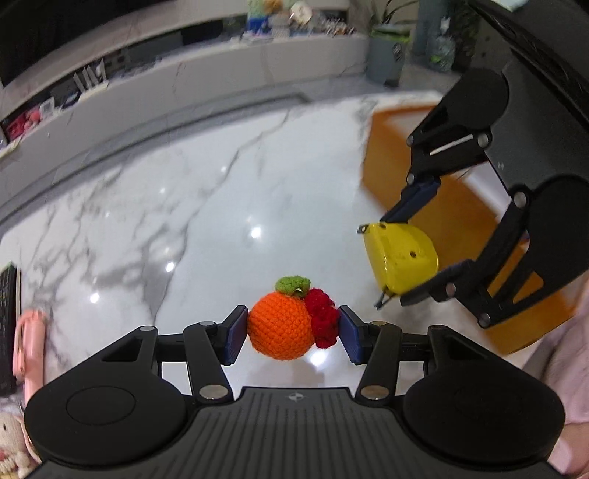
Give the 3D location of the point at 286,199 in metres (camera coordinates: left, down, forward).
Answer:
(0.012, -0.059, 0.339)

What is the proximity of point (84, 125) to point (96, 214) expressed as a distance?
4.107 feet

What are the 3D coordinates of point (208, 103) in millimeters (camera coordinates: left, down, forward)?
(479, -792, 1329)

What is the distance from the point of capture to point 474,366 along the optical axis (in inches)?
2.45

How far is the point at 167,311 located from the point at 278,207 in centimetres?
17.5

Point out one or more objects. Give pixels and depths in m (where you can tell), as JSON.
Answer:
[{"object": "plush toy", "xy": [11, 442]}, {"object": "grey bin", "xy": [387, 55], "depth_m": 1.291}, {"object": "orange box", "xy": [390, 155], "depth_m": 0.271}, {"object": "white marble table", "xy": [183, 220], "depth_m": 0.324}, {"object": "crocheted orange ball", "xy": [281, 325], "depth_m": 0.130}, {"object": "tape measure", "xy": [401, 258], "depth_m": 0.170}]

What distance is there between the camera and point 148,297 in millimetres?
264

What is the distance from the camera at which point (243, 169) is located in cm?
37.6

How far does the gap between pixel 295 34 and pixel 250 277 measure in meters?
1.62

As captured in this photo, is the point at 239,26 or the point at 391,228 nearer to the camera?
the point at 391,228

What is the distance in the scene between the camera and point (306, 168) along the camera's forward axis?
37.4 centimetres

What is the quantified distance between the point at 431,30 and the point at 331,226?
2358 millimetres

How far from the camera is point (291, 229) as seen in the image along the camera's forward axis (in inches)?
12.29

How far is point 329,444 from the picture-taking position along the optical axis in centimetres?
4.5

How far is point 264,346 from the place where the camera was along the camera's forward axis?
130 mm

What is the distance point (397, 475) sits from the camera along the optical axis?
3.5 cm

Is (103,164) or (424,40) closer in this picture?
(103,164)

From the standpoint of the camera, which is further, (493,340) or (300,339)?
(493,340)
